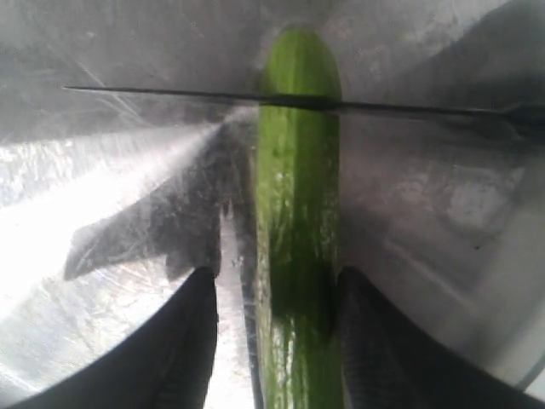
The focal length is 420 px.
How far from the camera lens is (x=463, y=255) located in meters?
0.135

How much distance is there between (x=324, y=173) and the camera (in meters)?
0.109

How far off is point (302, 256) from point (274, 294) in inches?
0.49

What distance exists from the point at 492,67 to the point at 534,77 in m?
0.014

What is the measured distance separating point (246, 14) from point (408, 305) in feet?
0.336

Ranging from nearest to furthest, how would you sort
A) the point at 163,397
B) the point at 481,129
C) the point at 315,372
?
the point at 163,397 < the point at 315,372 < the point at 481,129

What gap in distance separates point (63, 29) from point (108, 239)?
6.0 cm

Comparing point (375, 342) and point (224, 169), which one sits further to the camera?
point (224, 169)

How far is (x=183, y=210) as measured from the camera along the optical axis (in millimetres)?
124

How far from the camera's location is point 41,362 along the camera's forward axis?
0.125 m

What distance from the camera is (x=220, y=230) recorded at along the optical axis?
0.411 ft

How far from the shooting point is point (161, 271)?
0.409 feet

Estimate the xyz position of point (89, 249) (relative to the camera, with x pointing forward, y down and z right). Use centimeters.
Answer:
(12.2, 1.8, -5.2)

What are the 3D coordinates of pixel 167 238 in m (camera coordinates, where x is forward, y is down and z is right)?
(0.124, 0.015, -0.031)

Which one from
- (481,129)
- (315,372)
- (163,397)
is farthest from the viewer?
(481,129)

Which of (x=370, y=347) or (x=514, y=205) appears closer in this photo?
(x=370, y=347)

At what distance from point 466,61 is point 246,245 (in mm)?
87

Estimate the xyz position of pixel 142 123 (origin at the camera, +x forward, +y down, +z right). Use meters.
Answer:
(0.120, -0.018, -0.037)

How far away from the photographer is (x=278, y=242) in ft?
0.353

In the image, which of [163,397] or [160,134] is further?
[160,134]

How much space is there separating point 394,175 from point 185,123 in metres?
0.065

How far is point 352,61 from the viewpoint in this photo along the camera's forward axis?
0.410ft

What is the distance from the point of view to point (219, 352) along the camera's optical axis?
0.129 m
